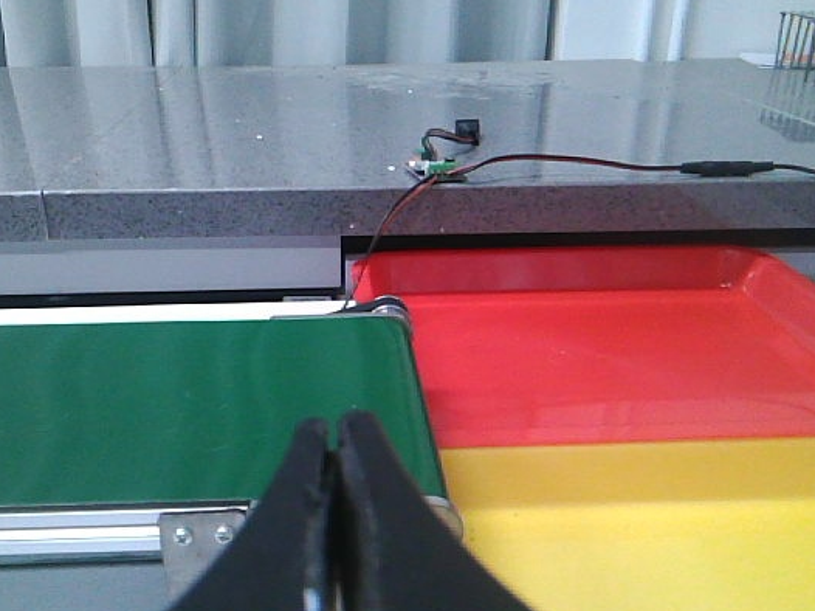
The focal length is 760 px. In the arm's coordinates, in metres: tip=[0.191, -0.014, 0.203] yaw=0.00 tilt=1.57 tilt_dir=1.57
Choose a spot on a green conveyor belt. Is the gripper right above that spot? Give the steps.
Green conveyor belt: at (175, 410)
Spot straight below the gripper: below the picture
Gap right in the picture ≈ -0.079 m
Gap up in the picture ≈ 0.205 m
Picture right, in the arm's axes = (cos(yaw), sin(yaw)) = (cos(0.00), sin(0.00)) = (1.000, 0.000)
Picture up, in the arm's axes = (-sin(yaw), cos(yaw)) = (0.000, 1.000)
Move = gap right · picture right + gap up · picture up = -0.079 · (1.000, 0.000) + 0.205 · (0.000, 1.000) = (-0.079, 0.205) m
New position = tip + move = (0.191, -0.014) + (-0.079, 0.205) = (0.112, 0.191) m
Length of the move = √((-0.079)² + 0.205²) = 0.220 m
Lined up (within 0.02 m)? 0.220 ≥ 0.02, so no
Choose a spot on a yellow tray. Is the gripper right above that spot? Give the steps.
Yellow tray: at (685, 549)
Spot straight below the gripper: below the picture
Gap right in the picture ≈ 0.154 m
Gap up in the picture ≈ 0.193 m
Picture right, in the arm's axes = (cos(yaw), sin(yaw)) = (cos(0.00), sin(0.00)) = (1.000, 0.000)
Picture up, in the arm's axes = (-sin(yaw), cos(yaw)) = (0.000, 1.000)
Move = gap right · picture right + gap up · picture up = 0.154 · (1.000, 0.000) + 0.193 · (0.000, 1.000) = (0.154, 0.193) m
New position = tip + move = (0.191, -0.014) + (0.154, 0.193) = (0.345, 0.179) m
Length of the move = √(0.154² + 0.193²) = 0.247 m
Lined up (within 0.02 m)? 0.247 ≥ 0.02, so no
